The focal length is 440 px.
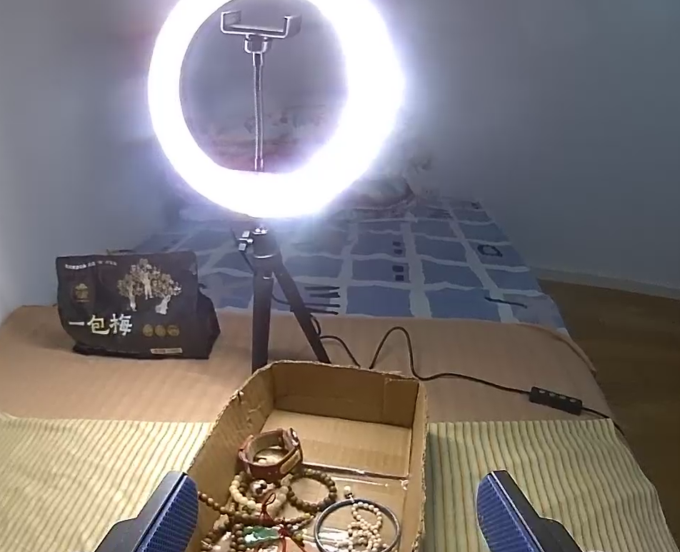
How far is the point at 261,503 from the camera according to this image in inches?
12.52

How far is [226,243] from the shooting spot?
1.045 meters

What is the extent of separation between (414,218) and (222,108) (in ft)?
3.049

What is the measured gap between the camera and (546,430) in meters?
0.414

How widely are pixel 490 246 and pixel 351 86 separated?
83.0 cm

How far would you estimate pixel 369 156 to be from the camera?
0.361 metres

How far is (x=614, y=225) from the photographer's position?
1.562 m

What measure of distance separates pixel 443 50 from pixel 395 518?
60.17 inches

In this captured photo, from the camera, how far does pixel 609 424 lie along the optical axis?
16.24 inches

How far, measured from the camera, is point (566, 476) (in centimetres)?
34.9

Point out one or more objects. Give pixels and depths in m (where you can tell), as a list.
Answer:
- brown leather watch (272, 449)
- pale bead string (372, 545)
- switch (558, 399): 0.460 m
- tripod (262, 303): 0.455 m
- black snack bag (133, 306): 0.538 m
- open cardboard box (415, 435)

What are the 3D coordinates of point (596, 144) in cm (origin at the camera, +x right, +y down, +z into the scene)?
(98.0, -55.5, 145.2)

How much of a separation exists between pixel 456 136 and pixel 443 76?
231mm

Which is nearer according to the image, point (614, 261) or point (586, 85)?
point (586, 85)

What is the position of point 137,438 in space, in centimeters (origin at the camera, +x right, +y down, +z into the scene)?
(-21.5, 16.4, 40.4)

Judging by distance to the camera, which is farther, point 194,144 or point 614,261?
point 614,261

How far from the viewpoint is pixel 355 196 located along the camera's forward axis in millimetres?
1196
